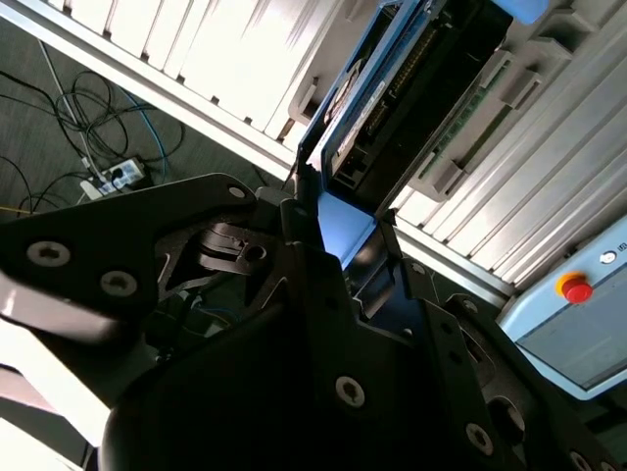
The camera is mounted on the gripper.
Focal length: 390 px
Query: From the camera's viewpoint, is the point at x=584, y=245 closer in than the point at x=346, y=377?
Result: no
Query: What's the distance to the point at x=582, y=102 from the camera position?
Result: 397 mm
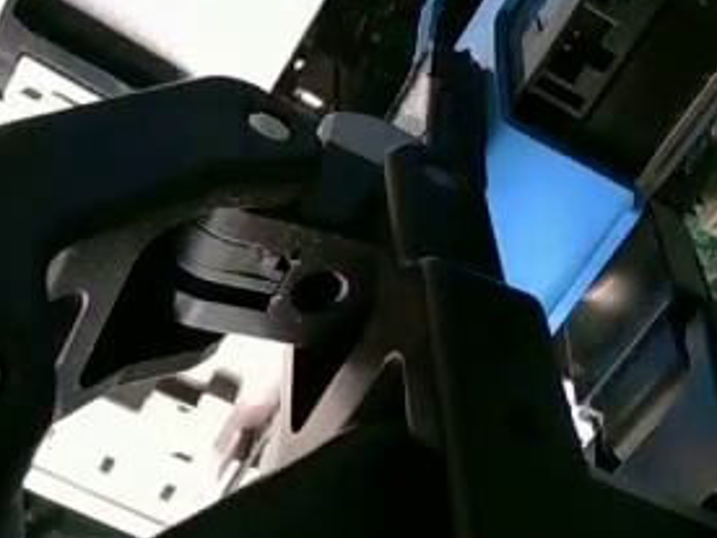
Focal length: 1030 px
Query: From the camera's viewpoint, is the point at x=390, y=42 closer in than the point at x=655, y=263?
Result: no
Query: What's the distance to the point at x=76, y=53 from the camera position?
Result: 329 mm
